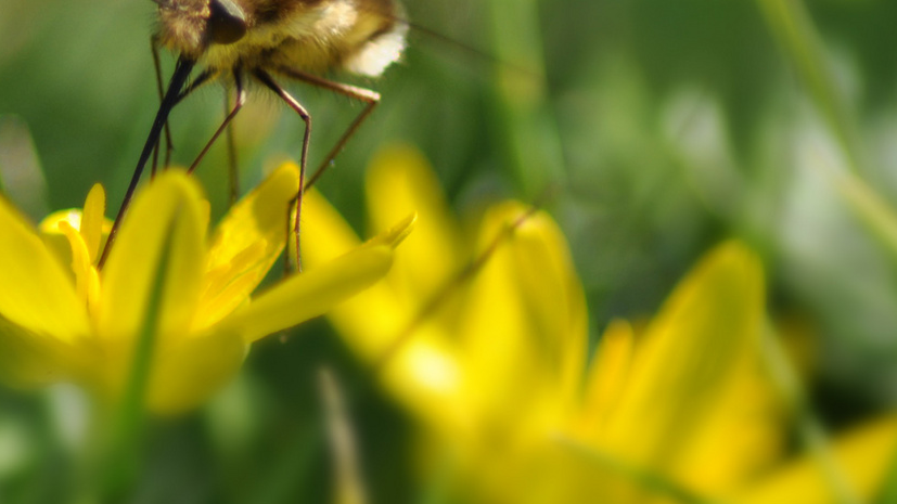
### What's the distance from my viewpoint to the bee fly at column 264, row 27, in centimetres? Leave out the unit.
10.1

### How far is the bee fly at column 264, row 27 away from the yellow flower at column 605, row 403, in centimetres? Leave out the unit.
2.1

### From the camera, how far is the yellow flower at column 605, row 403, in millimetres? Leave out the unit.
103

